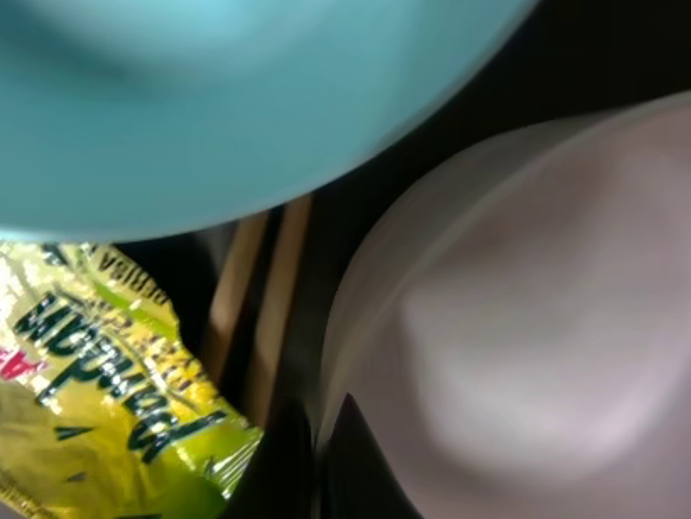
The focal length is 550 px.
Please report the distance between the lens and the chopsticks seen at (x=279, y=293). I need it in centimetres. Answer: 11.7 cm or so.
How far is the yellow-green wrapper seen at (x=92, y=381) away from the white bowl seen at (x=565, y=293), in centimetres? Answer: Somewhere around 10.9 cm.
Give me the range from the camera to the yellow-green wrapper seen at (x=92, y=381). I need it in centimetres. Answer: It's roughly 10.9 cm from the lens.
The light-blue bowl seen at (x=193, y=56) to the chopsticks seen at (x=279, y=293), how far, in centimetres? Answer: They're about 5.1 cm apart.
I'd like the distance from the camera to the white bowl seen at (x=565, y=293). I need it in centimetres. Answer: 13.5 cm.
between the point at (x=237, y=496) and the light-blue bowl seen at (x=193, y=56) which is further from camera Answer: the light-blue bowl seen at (x=193, y=56)
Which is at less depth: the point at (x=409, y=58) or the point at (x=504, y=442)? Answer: The point at (x=409, y=58), it seems.
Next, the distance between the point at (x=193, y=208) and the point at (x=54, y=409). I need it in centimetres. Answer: It comes to 7.4 cm.
